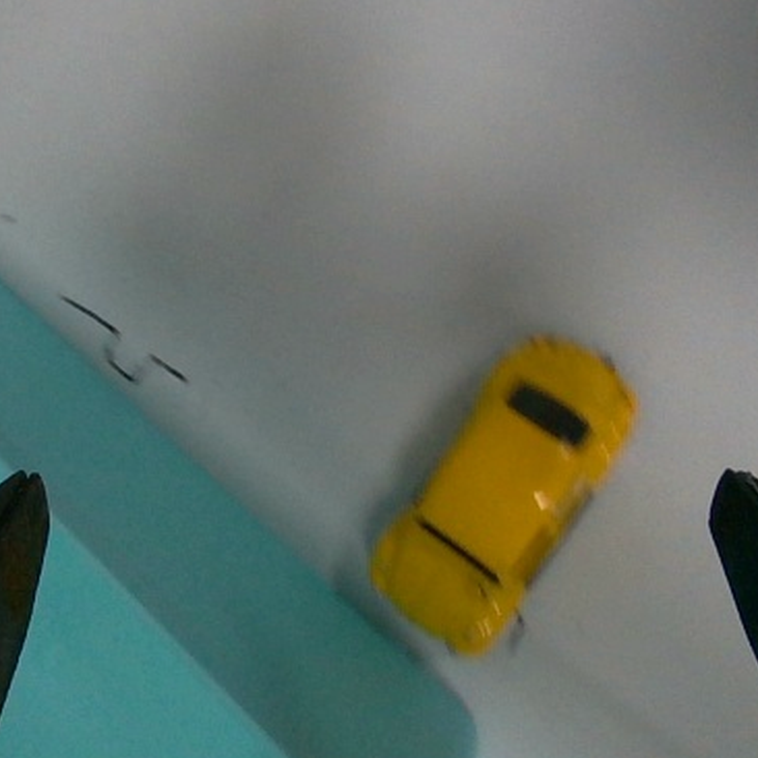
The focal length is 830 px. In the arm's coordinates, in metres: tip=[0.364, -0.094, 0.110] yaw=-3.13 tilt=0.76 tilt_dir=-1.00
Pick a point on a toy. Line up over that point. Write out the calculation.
Toy: pixel (510, 489)
Going straight down, the gripper lands at: (551, 427)
Gap right in the image: about -0.011 m
Gap up in the image: about -0.018 m
Image right, in the arm's axes = (cos(yaw), sin(yaw)) = (cos(-3.13), sin(-3.13)) = (-1.000, -0.012)
Image up, in the arm's axes = (-sin(yaw), cos(yaw)) = (0.012, -1.000)
Move = gap right * image right + gap up * image up = -0.011 * (-1.000, -0.012) + (-0.018) * (0.012, -1.000) = (0.011, 0.018) m
New position = tip + move = (0.364, -0.094) + (0.011, 0.018) = (0.375, -0.076) m
Length of the move = sqrt(0.011^2 + 0.018^2) = 0.021 m
Lined up before moving (within 0.02 m)? 0.021 >= 0.02, so no
